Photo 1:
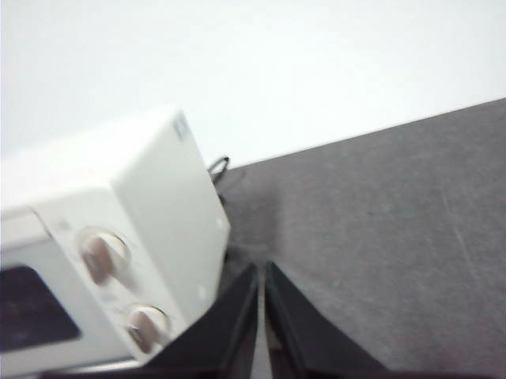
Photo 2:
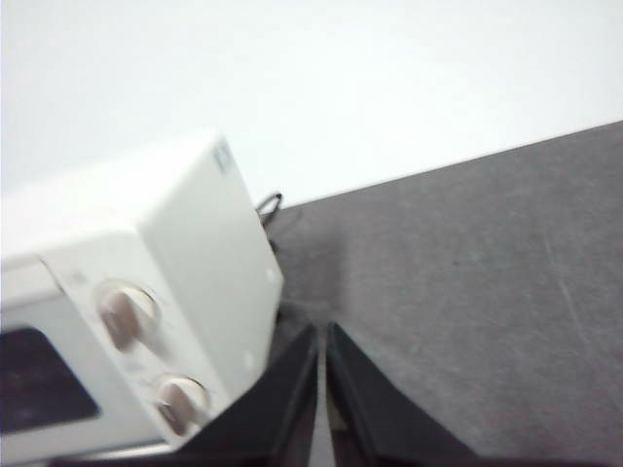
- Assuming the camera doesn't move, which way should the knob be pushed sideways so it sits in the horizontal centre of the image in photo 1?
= right
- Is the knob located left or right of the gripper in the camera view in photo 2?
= left
